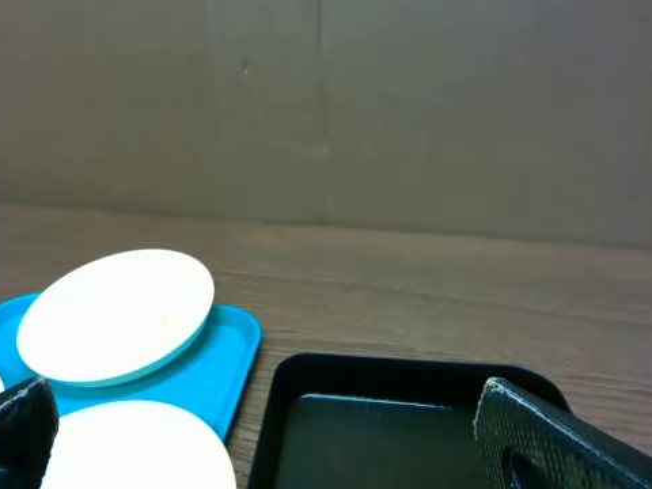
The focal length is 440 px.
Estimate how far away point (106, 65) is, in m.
0.655
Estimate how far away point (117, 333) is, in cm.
42.4
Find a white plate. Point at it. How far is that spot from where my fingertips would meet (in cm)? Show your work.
Where the fingertips would meet: at (264, 404), depth ≈ 9.5 cm
White plate: at (116, 318), depth ≈ 44.3 cm
Ahead = object depth - fingertip depth = 44.3 - 9.5 = 34.8 cm
Right of the fingertips ≈ -15.0 cm
Down from the fingertips ≈ 4.2 cm
Distance = sqrt(ahead^2 + right^2 + down^2) = sqrt(34.8^2 + (-15.0)^2 + 4.2^2) = 38.1 cm
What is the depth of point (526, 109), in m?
0.498
